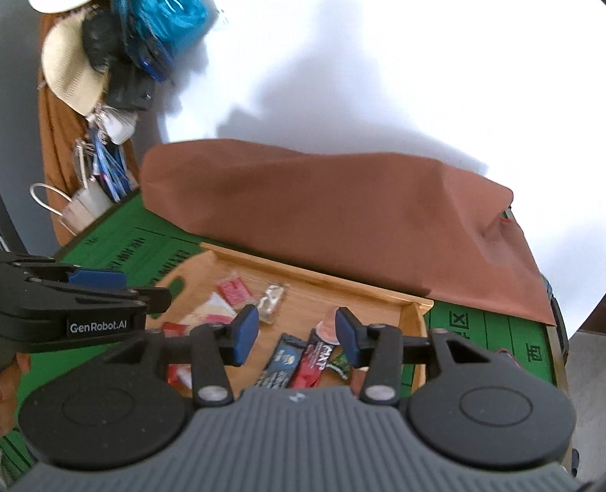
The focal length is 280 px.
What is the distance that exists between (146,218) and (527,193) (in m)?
1.089

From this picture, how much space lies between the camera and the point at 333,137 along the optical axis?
0.849 metres

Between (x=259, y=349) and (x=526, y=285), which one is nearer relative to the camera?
(x=259, y=349)

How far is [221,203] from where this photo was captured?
50.0 centimetres

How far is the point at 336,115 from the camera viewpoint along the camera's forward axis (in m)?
0.798

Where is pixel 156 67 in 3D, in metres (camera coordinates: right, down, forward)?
(-0.399, -0.490, 0.601)

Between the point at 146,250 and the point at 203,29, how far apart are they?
725mm

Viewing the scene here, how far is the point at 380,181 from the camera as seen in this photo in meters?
0.469

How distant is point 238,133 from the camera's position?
3.101ft

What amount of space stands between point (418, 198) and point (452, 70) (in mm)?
469

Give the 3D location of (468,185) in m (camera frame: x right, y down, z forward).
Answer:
(0.326, -0.118, 0.492)

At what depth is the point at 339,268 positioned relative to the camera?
0.438 meters

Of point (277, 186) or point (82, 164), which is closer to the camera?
point (277, 186)

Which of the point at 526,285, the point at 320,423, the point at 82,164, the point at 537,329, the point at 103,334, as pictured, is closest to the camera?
the point at 320,423

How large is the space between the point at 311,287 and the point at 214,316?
151 mm

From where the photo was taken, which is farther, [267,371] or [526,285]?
[526,285]

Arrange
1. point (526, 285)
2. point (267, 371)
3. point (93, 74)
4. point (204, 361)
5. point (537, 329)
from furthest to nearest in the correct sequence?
point (93, 74) → point (526, 285) → point (537, 329) → point (267, 371) → point (204, 361)

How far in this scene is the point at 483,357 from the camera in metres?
0.066

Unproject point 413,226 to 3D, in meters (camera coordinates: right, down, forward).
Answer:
(0.178, -0.031, 0.442)

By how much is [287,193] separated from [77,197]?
30.08 inches

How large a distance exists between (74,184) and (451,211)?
47.23 inches

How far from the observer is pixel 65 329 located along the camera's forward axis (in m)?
0.089

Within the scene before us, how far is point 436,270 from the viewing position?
0.404 m
